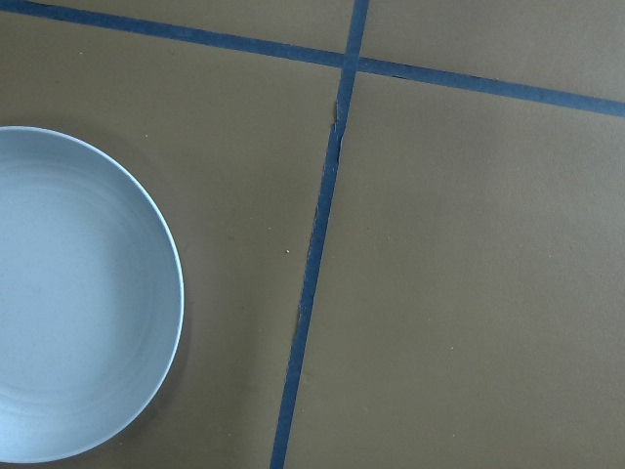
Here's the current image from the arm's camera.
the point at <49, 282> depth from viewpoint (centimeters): 32.1
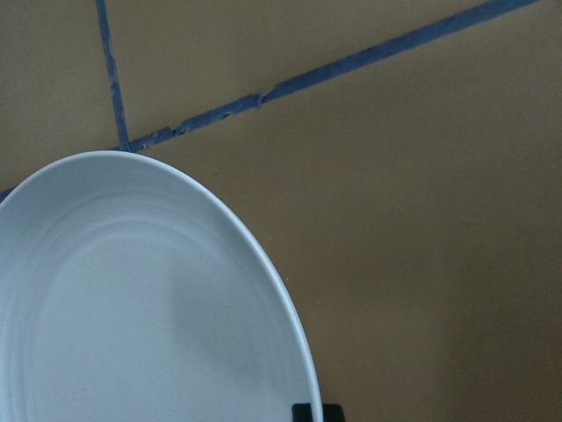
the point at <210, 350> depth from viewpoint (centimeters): 18.1
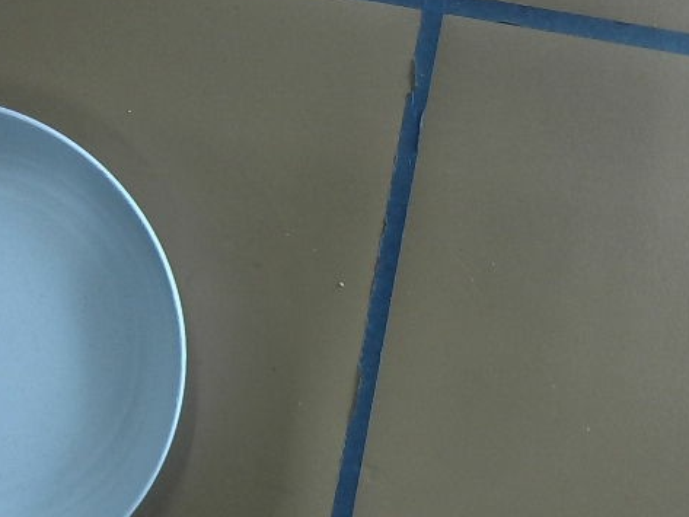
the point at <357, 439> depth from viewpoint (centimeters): 32.8
